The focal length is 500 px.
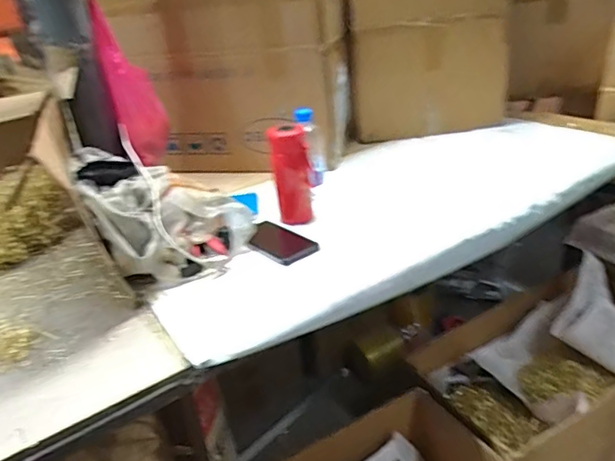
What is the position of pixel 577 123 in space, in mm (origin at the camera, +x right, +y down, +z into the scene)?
(740, -294, 1370)

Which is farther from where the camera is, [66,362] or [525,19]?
[525,19]

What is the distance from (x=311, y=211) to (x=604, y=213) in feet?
2.63

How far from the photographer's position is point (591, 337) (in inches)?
41.18

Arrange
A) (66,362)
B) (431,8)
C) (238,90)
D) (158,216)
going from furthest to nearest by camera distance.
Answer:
(431,8) > (238,90) > (158,216) > (66,362)

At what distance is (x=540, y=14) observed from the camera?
136.9 centimetres

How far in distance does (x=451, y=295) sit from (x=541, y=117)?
0.58 metres

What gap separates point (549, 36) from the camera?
1.41m

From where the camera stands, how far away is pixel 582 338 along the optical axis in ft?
3.45

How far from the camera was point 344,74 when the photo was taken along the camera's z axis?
1187mm

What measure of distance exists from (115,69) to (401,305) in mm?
860

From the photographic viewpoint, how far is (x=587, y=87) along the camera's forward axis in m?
1.48

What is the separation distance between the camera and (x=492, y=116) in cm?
132.4

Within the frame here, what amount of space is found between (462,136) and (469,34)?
0.24 metres

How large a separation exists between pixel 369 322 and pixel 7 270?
80.7 centimetres

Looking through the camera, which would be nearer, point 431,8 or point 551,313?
point 551,313

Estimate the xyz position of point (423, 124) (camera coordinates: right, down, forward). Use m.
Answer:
(0.306, -0.281, 1.322)

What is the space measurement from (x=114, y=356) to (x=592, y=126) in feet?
4.21

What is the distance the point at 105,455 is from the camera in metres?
0.76

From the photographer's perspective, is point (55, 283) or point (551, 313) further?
point (551, 313)

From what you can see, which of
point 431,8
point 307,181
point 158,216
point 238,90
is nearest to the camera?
point 158,216

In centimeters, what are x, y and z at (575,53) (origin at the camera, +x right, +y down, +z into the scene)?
(77.2, -50.9, 143.9)

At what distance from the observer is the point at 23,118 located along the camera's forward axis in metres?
0.93
